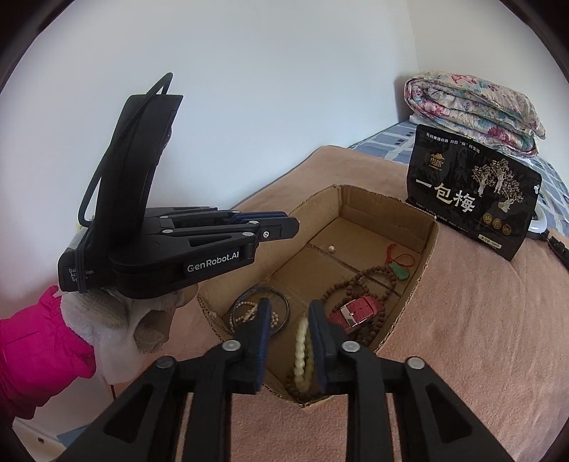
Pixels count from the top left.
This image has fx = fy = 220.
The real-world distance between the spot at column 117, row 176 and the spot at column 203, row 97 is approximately 34 cm.
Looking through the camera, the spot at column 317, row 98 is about 49 cm away.
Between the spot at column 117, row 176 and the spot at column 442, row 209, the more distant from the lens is the spot at column 442, row 209.
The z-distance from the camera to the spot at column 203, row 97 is 31 cm.
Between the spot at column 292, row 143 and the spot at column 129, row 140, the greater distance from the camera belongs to the spot at column 292, row 143.
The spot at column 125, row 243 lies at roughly 9 cm from the camera.
